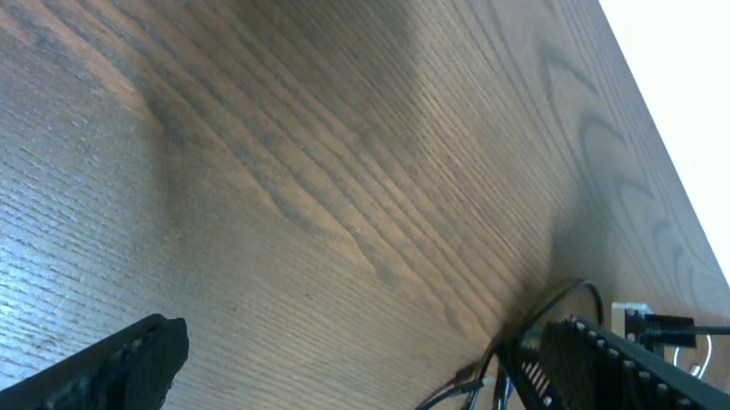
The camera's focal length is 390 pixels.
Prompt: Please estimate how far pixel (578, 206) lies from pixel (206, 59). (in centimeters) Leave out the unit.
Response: 37.9

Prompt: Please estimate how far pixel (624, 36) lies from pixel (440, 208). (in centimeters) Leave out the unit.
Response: 29.9

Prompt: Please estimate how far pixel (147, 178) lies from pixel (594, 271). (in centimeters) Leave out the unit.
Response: 45.9

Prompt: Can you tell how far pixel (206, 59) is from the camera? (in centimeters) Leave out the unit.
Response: 20.0

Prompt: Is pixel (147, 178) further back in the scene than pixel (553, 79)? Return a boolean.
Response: false

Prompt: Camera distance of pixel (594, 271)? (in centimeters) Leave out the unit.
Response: 44.5

